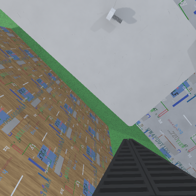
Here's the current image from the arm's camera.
(1) Estimate the depth separation of pixel [93, 167] relative to pixel [143, 129].
A: 6.5 in B: 21.9 in C: 11.9 in
Solution: C
(2) how far between the bolt seen at [114, 16] and pixel [188, 32]
A: 8.3 in B: 4.2 in
Solution: A
(3) From this vantage point, how far off is pixel [163, 29]?
A: 120.6 in B: 16.3 in C: 61.9 in D: 31.7 in
Solution: B
(4) Which lies at the greater depth: pixel [188, 32] or pixel [76, 152]?
A: pixel [76, 152] B: pixel [188, 32]
Solution: A
(5) Compare the depth of pixel [166, 154] and pixel [107, 33]. Which is farther?
A: pixel [107, 33] B: pixel [166, 154]
Solution: B
(6) What's the distance to the bolt seen at [114, 16] from the camera position?
A: 15.1 in B: 136.9 in C: 31.5 in D: 65.7 in
Solution: A
